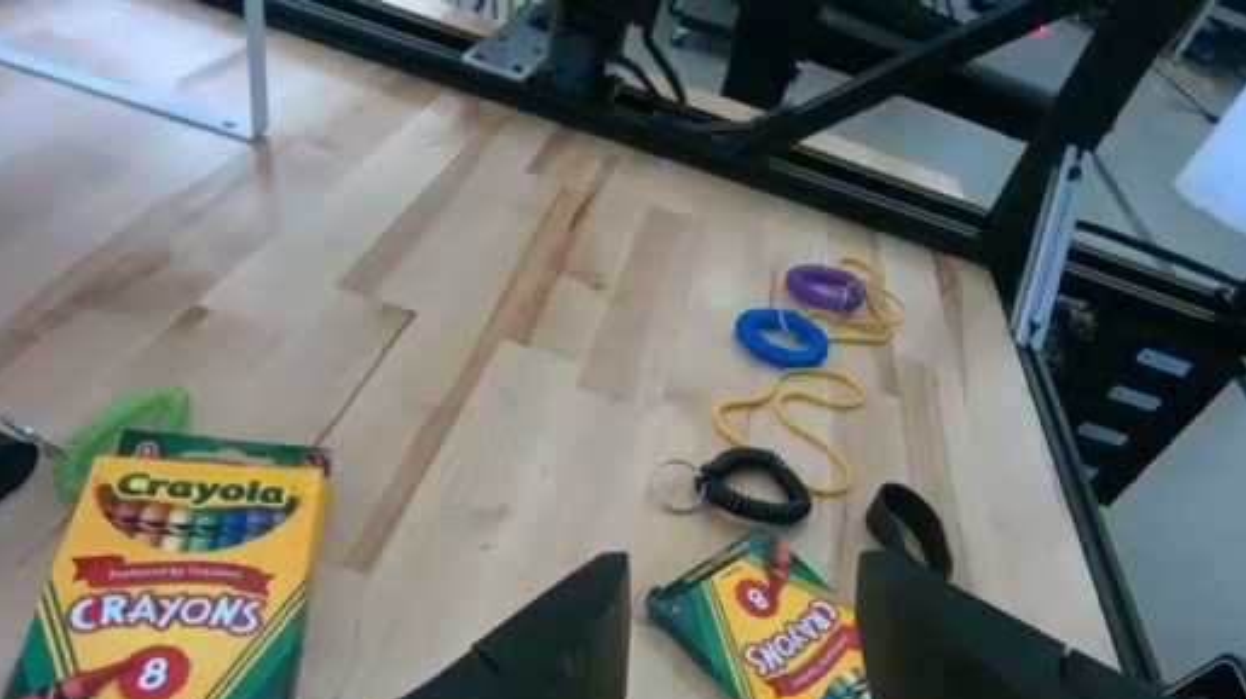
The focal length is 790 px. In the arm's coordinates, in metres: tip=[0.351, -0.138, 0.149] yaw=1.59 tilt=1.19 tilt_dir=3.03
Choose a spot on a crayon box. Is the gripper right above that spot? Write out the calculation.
Crayon box: pixel (158, 656)
Where the gripper would land: below the image
Error right in the image ~ -0.124 m
Error up in the image ~ 0.058 m
Image right, in the arm's axes = (cos(yaw), sin(yaw)) = (cos(1.59), sin(1.59)) = (-0.019, 1.000)
Image up, in the arm's axes = (-sin(yaw), cos(yaw)) = (-1.000, -0.019)
Move = error right * image right + error up * image up = -0.124 * (-0.019, 1.000) + 0.058 * (-1.000, -0.019) = (-0.056, -0.125) m
Goal = tip + move = (0.351, -0.138) + (-0.056, -0.125) = (0.295, -0.263) m
Length of the move = sqrt((-0.056)**2 + (-0.125)**2) = 0.137 m
Lined up (within 0.02 m)? 0.137 >= 0.02, so no
